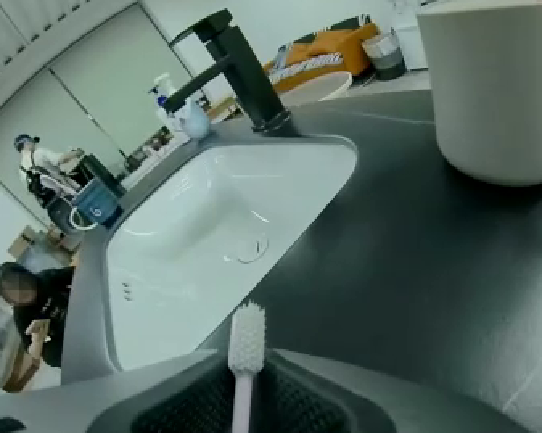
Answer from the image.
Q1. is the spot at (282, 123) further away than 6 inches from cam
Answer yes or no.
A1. yes

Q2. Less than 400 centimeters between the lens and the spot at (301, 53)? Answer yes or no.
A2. yes

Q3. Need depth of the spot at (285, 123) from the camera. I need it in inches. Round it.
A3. approximately 14 inches

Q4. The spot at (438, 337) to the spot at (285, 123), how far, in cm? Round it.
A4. approximately 33 centimeters

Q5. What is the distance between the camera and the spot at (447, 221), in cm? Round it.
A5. approximately 12 centimeters

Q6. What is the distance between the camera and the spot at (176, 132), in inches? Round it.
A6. approximately 25 inches

